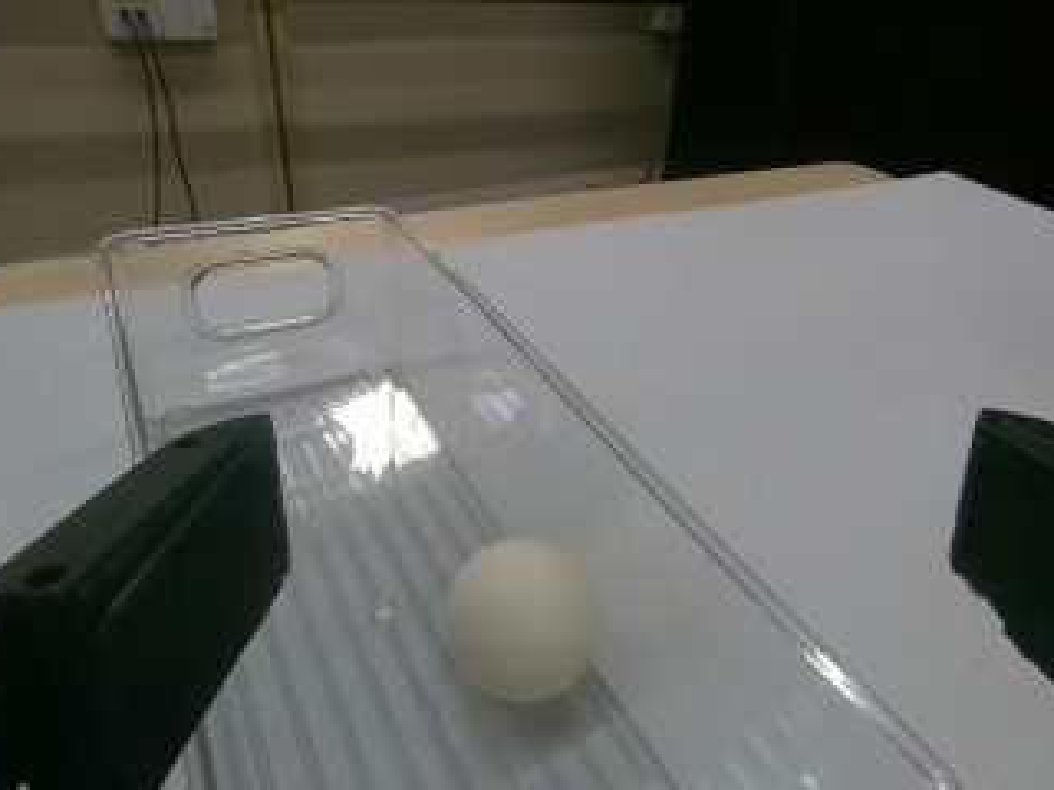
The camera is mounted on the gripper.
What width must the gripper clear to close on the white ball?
3.8 cm.

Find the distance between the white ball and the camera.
17.3 cm.

